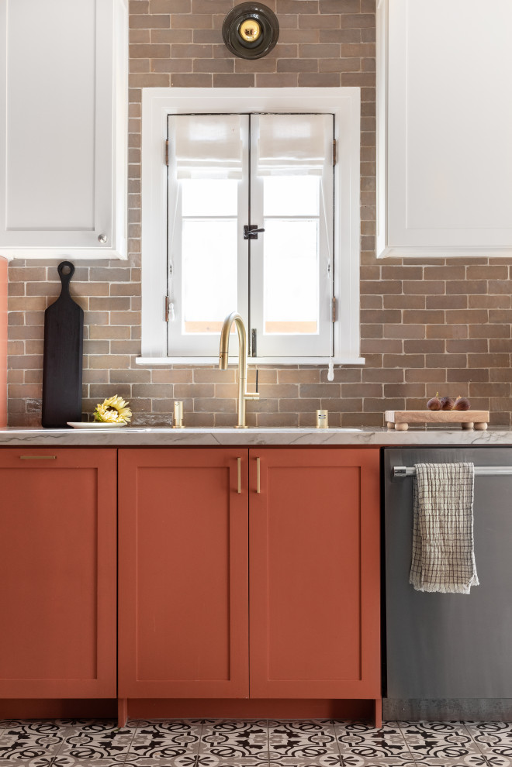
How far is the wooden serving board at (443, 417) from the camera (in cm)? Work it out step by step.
Edge pixels: (384, 421), (489, 419)
True size ≈ 38.2 cm
Apparent size = √((489 − 384)² + (421 − 419)²) = 105 px
Focal length ≈ 660 px
Depth = focal length × true size / apparent size = 660 × 38.2 / 105 = 240.1 cm
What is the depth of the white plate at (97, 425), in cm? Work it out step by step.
Edge pixels: (67, 424), (127, 424)
True size ≈ 24.1 cm
Apparent size = 127 − 67 = 60 px
Depth = focal length × true size / apparent size = 660 × 24.1 / 60 = 265.1 cm
